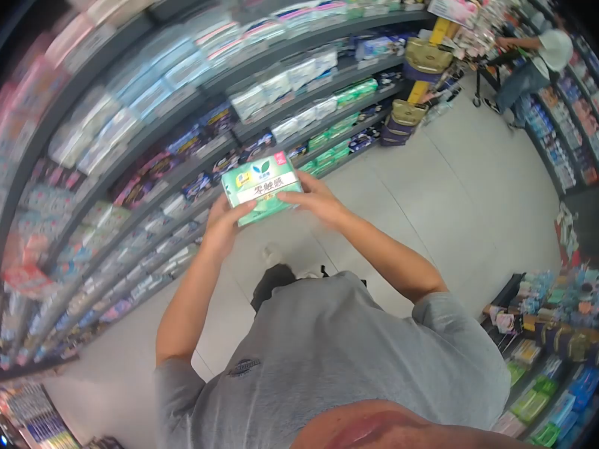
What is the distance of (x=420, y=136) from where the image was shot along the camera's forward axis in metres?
1.322

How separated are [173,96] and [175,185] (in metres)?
0.358

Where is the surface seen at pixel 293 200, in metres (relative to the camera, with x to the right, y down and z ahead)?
(-0.009, -0.042, 0.400)

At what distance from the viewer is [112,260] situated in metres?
0.794

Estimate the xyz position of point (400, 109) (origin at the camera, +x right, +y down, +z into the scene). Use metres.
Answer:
(0.530, -0.605, 1.023)

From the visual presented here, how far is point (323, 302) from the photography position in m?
0.381

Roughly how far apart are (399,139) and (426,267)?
1.178 m

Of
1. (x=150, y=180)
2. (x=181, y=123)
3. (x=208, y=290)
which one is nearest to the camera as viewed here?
(x=208, y=290)

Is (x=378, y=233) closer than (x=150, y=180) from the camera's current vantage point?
Yes

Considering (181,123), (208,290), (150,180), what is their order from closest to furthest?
(208,290) < (181,123) < (150,180)

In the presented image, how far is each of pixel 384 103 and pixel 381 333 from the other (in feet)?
3.925

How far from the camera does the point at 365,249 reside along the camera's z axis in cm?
40.5

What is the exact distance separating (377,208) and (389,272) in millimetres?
1194

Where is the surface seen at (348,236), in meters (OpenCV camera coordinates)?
(0.090, 0.022, 0.416)

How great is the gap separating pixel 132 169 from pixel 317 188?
0.573m

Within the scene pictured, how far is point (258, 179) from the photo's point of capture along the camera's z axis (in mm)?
401

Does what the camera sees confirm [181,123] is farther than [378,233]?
Yes

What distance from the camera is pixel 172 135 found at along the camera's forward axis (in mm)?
548

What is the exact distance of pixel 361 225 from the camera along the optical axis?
1.314 feet

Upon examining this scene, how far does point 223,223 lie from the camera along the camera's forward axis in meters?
0.375

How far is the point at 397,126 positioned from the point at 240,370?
1326mm

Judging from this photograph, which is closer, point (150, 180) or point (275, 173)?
point (275, 173)

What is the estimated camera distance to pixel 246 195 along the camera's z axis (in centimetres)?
39.9
